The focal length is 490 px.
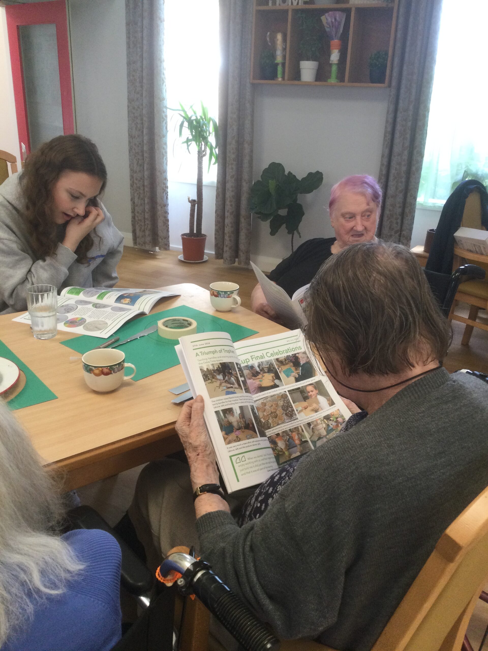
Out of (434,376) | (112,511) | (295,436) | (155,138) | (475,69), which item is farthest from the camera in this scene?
(155,138)

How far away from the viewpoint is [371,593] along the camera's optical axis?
64cm

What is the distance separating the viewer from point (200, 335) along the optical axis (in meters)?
1.03

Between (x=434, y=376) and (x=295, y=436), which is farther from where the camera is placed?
(x=295, y=436)

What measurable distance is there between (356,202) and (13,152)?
4456mm

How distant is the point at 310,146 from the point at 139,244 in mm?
1876

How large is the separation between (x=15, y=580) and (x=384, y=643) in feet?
1.43

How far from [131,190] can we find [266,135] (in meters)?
1.40

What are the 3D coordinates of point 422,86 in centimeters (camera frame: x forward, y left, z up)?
(316, -115, 155)

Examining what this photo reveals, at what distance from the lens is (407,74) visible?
3160 millimetres

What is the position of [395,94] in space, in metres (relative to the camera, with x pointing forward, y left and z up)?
(3.25, -1.01, 1.53)

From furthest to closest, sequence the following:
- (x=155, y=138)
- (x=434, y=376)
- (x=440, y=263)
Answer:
(x=155, y=138) → (x=440, y=263) → (x=434, y=376)

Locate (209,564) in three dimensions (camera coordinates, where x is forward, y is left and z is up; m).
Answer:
(0.66, 0.05, -0.32)

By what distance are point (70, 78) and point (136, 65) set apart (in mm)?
743

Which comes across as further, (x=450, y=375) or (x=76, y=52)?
(x=76, y=52)

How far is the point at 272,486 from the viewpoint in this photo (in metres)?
0.87

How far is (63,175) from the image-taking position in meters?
1.62

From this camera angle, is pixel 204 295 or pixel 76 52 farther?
pixel 76 52

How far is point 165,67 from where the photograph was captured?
13.5ft

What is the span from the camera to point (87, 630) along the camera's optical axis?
0.54 metres

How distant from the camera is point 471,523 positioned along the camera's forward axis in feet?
1.60

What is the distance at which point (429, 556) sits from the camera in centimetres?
54

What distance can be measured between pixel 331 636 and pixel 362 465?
0.95 ft
